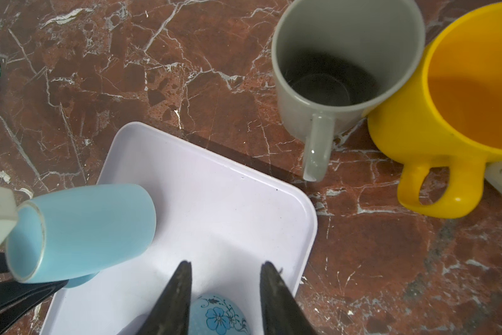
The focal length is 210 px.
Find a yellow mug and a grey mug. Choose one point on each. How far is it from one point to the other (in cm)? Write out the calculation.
Yellow mug: at (464, 92), depth ≈ 17.9 cm
Grey mug: at (346, 59), depth ≈ 19.5 cm
Offset in the image plane ≈ 9.7 cm
Depth offset = 19.5 - 17.9 = 1.6 cm
Straight-line distance = √(offset in the image plane² + depth offset²) = √(9.7² + 1.6²) = 9.8 cm
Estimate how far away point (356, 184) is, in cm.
21.1
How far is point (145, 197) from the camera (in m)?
0.238
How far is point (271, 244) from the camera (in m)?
0.223
